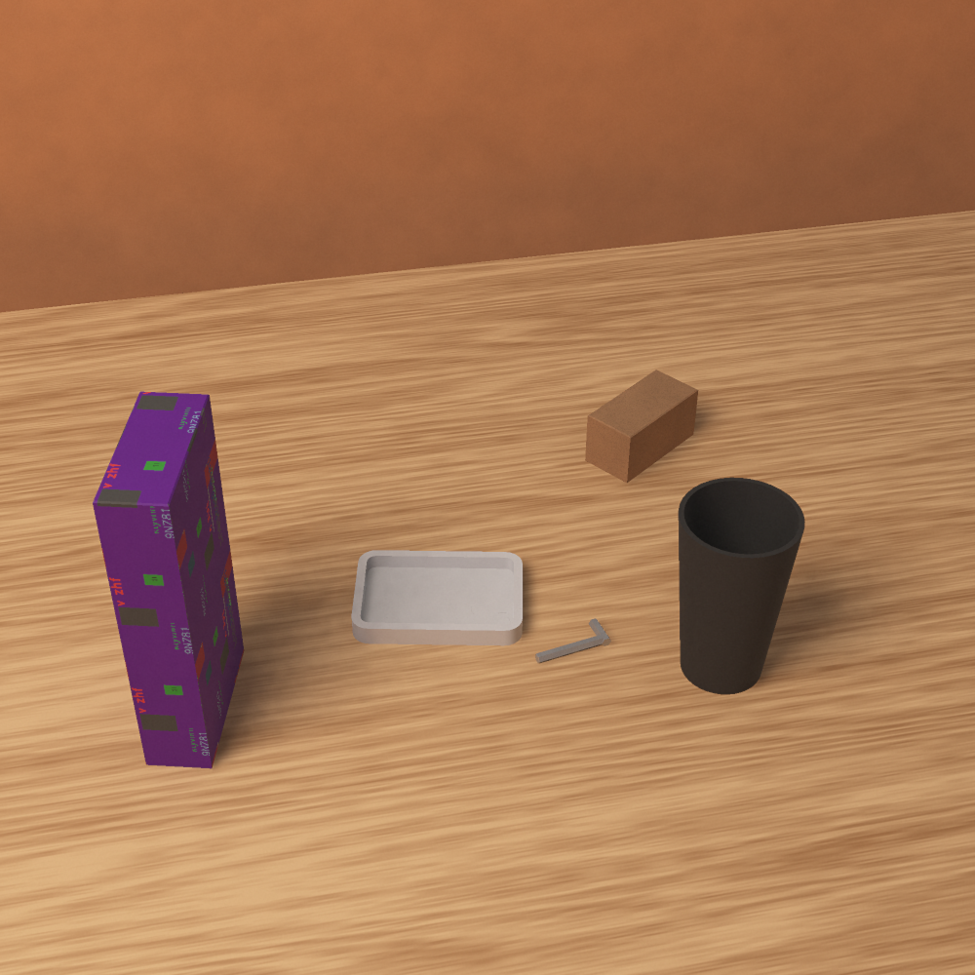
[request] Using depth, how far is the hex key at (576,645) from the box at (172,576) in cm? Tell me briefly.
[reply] Approximately 26.3 cm.
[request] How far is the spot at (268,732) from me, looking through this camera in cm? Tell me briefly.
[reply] Roughly 85.7 cm.
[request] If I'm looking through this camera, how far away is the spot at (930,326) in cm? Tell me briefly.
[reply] 118.6 cm.
